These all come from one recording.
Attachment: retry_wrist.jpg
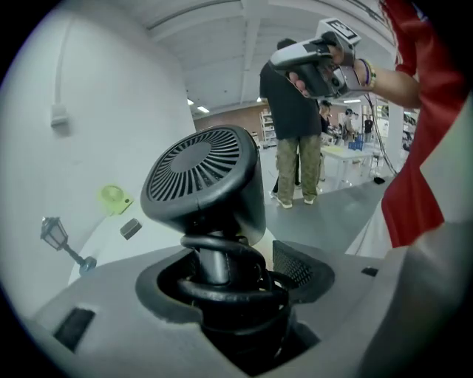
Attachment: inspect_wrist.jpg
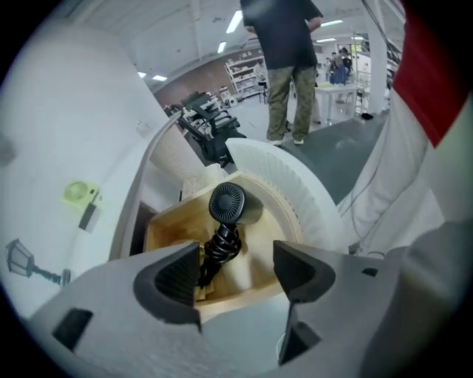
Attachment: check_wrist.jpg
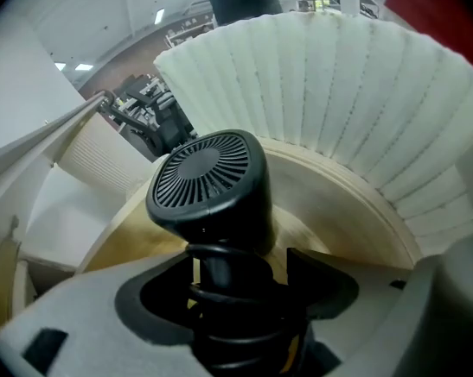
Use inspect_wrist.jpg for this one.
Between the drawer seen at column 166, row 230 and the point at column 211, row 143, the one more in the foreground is the drawer seen at column 166, row 230.
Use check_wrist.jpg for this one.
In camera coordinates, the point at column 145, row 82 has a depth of 7.4 ft.
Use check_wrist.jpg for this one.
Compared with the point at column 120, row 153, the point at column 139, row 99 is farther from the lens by 2.4 ft.
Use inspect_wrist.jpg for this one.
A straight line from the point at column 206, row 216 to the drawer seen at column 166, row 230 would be 0.4 ft long.
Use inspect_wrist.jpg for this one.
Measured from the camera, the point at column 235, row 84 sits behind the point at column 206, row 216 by 13.5 ft.
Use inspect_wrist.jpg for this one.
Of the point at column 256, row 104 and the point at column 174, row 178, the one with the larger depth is the point at column 256, row 104.
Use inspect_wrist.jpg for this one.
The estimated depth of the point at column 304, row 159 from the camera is 3.8 ft.
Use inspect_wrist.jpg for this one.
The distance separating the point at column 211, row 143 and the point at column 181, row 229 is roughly 4.4 ft.
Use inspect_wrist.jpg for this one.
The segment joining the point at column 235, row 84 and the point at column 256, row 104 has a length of 7.6 ft.
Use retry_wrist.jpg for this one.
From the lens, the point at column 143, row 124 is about 2.4 ft away.
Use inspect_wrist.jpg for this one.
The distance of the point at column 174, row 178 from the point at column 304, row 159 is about 4.3 ft.
